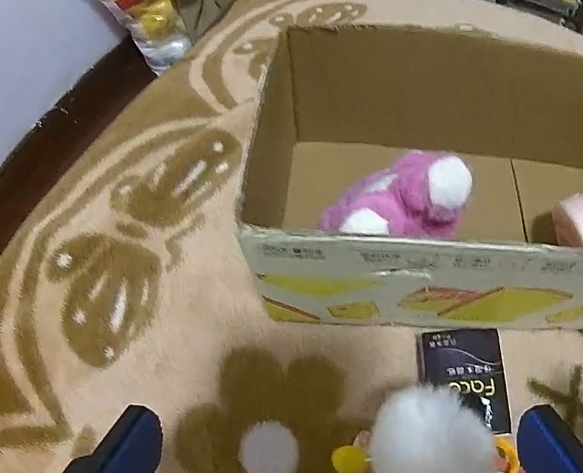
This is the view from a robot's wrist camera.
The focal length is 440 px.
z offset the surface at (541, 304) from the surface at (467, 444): 4.7 centimeters.
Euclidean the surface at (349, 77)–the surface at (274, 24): 27.5 centimeters.
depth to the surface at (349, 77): 26.6 centimeters.
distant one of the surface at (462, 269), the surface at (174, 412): The surface at (174, 412).
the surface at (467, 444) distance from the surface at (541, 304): 9.1 centimeters.
